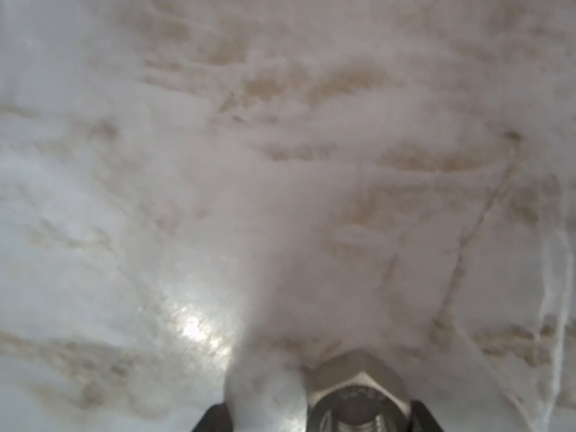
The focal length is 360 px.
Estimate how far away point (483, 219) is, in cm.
8.7
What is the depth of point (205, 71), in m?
0.084
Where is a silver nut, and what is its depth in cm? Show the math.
Location: (360, 404)
Opposite edges: (307, 413), (408, 415)
Span in pixels = sqrt((408 - 307)^2 + (415 - 413)^2) = 101 px
Actual span ≈ 2.4 cm
Depth = focal length * actual span / span in pixels = 360 * 2.4 / 101 = 8.6 cm
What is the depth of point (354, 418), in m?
0.091
